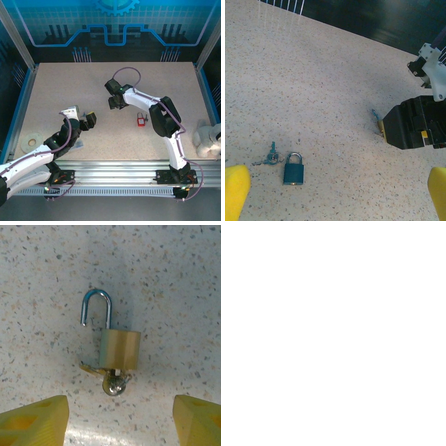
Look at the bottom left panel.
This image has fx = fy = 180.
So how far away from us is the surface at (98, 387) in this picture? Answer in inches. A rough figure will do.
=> Estimated at 5in.
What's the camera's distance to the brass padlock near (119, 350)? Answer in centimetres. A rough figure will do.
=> The depth is 11cm.
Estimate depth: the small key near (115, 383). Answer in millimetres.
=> That's 118mm.
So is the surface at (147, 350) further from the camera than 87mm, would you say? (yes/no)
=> yes
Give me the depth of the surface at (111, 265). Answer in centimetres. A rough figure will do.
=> It's 12cm away.
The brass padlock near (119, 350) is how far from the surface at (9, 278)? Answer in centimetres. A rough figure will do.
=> ~9cm
